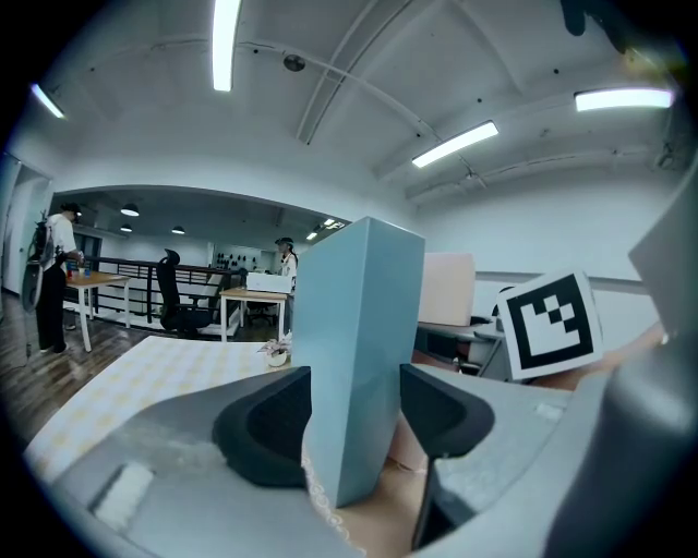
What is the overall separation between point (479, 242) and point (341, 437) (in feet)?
10.79

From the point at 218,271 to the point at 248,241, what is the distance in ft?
12.61

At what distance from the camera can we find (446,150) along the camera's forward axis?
5.129ft

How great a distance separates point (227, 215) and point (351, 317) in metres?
6.88

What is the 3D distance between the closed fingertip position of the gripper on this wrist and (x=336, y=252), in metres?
0.09

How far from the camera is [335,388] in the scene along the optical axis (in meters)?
0.12

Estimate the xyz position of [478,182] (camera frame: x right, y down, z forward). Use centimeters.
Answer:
(220.5, -183.0, 226.1)

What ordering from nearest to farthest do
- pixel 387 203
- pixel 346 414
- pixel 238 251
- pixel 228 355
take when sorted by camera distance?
pixel 346 414 < pixel 228 355 < pixel 387 203 < pixel 238 251

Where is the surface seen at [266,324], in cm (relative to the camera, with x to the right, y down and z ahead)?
(-173.9, 78.7, 298.5)

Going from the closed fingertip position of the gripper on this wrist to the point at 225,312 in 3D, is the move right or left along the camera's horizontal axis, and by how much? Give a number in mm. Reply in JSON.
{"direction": "left", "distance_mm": 1505}

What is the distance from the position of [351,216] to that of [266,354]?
281.2 centimetres

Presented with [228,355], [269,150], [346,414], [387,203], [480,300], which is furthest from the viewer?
[387,203]

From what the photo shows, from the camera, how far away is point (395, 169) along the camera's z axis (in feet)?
8.45

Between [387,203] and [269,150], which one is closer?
[269,150]

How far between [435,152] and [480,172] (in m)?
1.09

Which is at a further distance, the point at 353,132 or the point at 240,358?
the point at 353,132

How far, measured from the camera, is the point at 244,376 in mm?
353

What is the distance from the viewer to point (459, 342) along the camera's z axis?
0.13 meters

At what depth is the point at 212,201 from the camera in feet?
13.45

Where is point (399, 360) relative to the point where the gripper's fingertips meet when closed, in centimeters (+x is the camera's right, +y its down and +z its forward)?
(2.6, 0.3, 0.5)

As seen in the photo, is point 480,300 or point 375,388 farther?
point 480,300

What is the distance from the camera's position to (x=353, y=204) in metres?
2.84

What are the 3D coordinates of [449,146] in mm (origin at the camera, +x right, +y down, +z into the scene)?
(1147, -1672, 1479)

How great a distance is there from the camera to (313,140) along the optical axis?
2253mm

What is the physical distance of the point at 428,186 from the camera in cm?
291.8

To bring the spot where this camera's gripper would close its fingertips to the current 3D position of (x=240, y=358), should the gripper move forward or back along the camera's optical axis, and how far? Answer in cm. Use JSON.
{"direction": "forward", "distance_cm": 32.5}

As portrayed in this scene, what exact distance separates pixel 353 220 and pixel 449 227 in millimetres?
1900
